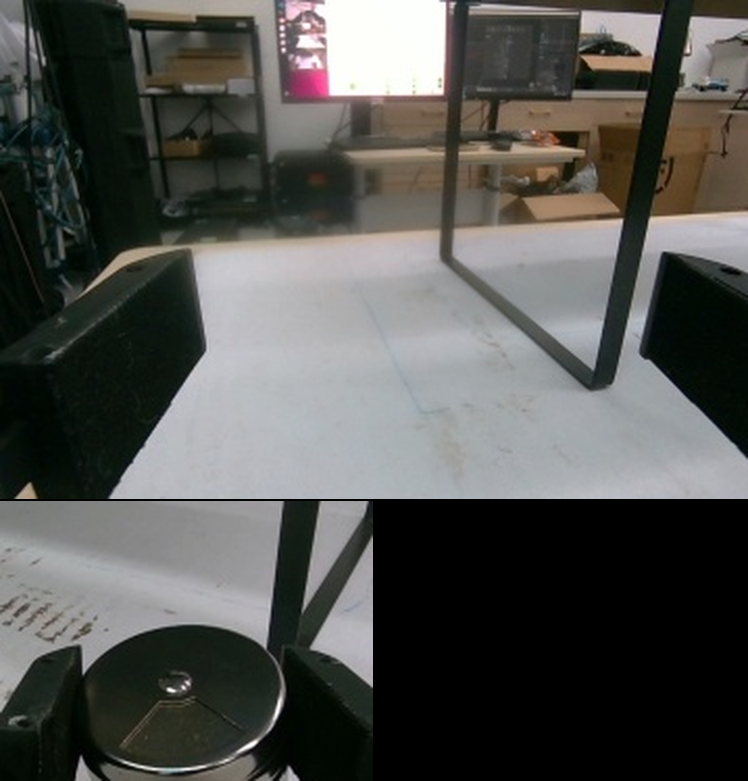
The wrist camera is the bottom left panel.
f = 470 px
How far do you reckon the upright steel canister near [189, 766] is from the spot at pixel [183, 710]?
12 mm.
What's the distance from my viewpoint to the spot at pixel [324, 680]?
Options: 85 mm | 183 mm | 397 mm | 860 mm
85 mm
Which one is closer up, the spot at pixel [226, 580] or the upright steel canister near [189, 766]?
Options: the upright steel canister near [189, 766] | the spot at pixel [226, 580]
the upright steel canister near [189, 766]
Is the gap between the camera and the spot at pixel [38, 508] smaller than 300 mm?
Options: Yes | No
No
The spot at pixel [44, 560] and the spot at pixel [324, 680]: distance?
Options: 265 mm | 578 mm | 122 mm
265 mm
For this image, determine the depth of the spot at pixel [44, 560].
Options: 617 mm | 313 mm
313 mm
